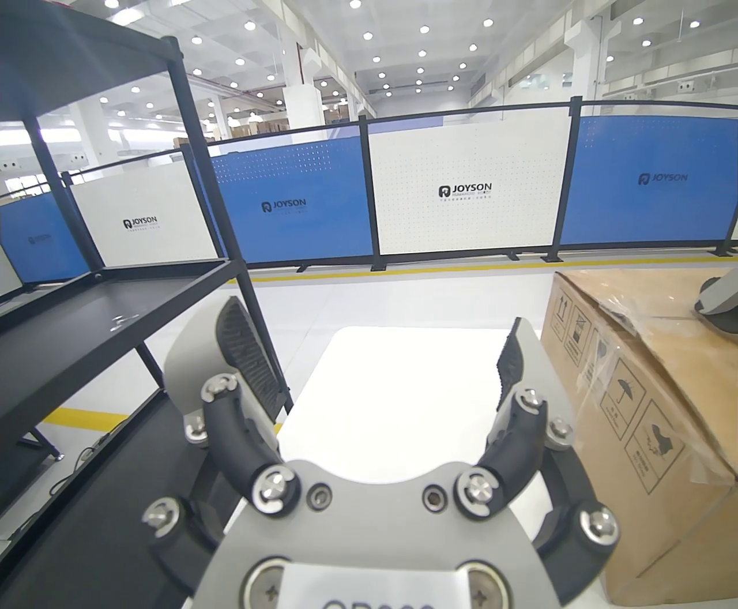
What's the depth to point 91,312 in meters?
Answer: 0.40 m.
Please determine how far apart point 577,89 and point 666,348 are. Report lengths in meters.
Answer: 5.78 m.
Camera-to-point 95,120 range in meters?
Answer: 3.42 m.
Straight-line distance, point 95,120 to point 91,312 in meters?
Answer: 5.23 m.
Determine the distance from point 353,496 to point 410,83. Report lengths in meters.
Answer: 6.78 m.
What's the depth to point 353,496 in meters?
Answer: 0.06 m.
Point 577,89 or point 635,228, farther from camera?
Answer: Point 577,89.
